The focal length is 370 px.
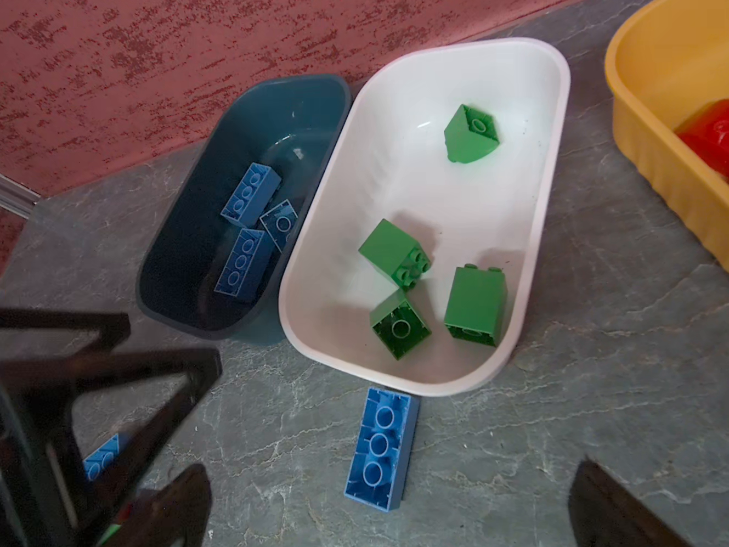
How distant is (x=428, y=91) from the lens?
0.318 metres

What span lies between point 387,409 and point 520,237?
0.492 ft

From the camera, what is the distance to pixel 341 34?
1.363 ft

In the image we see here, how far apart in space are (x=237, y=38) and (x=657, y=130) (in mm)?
423

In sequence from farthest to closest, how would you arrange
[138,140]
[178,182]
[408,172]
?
[138,140] > [178,182] > [408,172]

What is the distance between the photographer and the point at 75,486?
12.8 centimetres

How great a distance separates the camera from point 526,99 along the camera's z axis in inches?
11.27

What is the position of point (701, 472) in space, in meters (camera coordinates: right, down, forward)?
(0.173, 0.096, 0.180)

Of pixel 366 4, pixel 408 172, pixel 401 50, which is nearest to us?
pixel 408 172

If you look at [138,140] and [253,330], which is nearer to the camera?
[253,330]

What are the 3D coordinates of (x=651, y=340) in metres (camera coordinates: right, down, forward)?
(0.171, 0.038, 0.211)

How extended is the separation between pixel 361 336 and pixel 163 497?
21.4 cm

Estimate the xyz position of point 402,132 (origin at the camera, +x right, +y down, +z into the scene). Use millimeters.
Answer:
(36, -123, 345)

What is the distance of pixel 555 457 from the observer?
21.0cm

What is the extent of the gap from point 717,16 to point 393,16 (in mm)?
277

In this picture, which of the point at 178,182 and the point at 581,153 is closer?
the point at 581,153

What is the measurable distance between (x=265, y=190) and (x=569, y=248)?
292 millimetres

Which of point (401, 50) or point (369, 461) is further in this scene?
point (401, 50)

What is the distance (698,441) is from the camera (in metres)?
0.185

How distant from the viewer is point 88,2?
407 mm

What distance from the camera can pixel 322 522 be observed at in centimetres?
25.5

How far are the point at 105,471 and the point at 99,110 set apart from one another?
551mm

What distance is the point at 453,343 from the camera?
0.849ft
